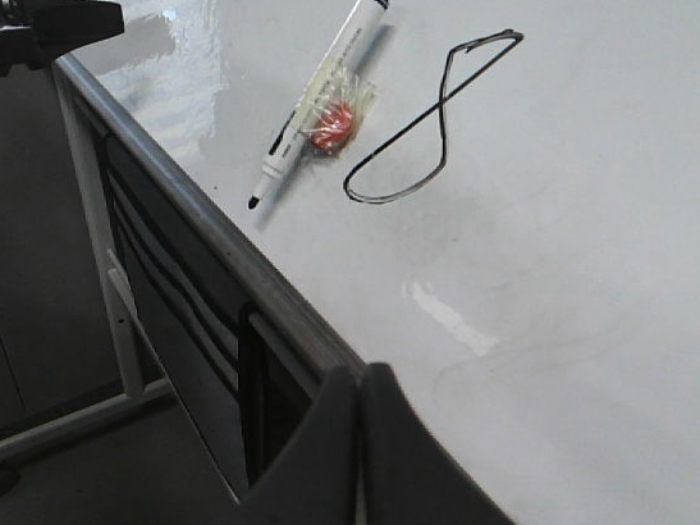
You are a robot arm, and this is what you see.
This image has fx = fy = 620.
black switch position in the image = black switch not visible
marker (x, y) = x=316, y=96
